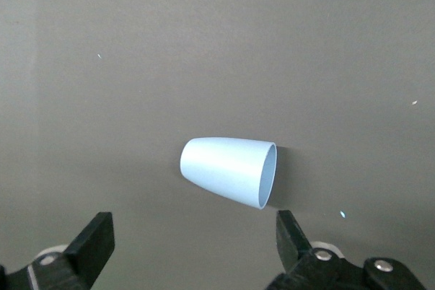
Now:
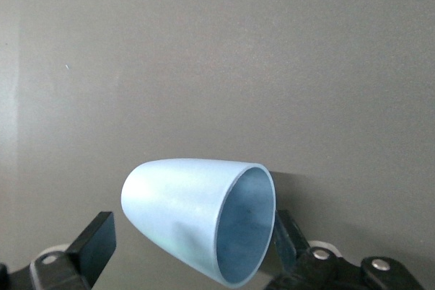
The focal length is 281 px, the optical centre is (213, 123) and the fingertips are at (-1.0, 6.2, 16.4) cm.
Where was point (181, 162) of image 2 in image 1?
[226, 140]
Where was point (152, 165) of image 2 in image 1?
[203, 141]
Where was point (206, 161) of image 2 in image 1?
[243, 141]
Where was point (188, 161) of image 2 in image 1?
[230, 139]
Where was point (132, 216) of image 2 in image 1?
[192, 178]
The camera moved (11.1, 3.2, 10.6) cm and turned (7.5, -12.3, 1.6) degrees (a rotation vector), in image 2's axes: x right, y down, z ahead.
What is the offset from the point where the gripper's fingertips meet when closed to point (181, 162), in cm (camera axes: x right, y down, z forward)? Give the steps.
Same point in image 1: (226, 140)
Lens distortion: small
With the camera's turn undone = (226, 140) rotated by (-7.5, 12.3, -1.6) degrees = (290, 178)
Disparity in x = 290 − 181 = 109 px
Pixels from centre = 290 − 213 = 77 px
Depth = (focal length × move right − pixels from centre × move ahead) / disparity = (281 × 11.1 − 77 × 10.6) / 109 = (3119.1 − 816.2) / 109 = 2302.9 / 109 = 21.1 cm
Right of the camera = (x − centre x) × depth / focal length = (181 − 213) × 21.1 / 281 = -2.4 cm
Down from the camera = (y − centre y) × depth / focal length = (162 − 123) × 21.1 / 281 = 2.9 cm
Offset = (right, down, depth) − fingertips = (-2.4, 2.9, 21.1) − (-1.0, 6.2, 16.4) = (-1.4, -3.3, 4.7) cm
Between the fingers? no
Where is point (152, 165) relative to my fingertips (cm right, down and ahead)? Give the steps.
Same point in image 1: (203, 141)
Lens distortion: small
With the camera's turn undone = (203, 141) rotated by (-7.5, 12.3, -1.6) degrees = (265, 179)
Disparity in x = 265 − 152 = 113 px
Pixels from centre = 265 − 213 = 52 px
Depth = (focal length × move right − pixels from centre × move ahead) / disparity = (281 × 11.1 − 52 × 10.6) / 113 = (3119.1 − 551.2) / 113 = 2567.9 / 113 = 22.7 cm
Right of the camera = (x − centre x) × depth / focal length = (152 − 213) × 22.7 / 281 = -4.9 cm
Down from the camera = (y − centre y) × depth / focal length = (165 − 123) × 22.7 / 281 = 3.4 cm
Offset = (right, down, depth) − fingertips = (-4.9, 3.4, 22.7) − (-1.0, 6.2, 16.4) = (-3.9, -2.8, 6.3) cm
Between the fingers? no
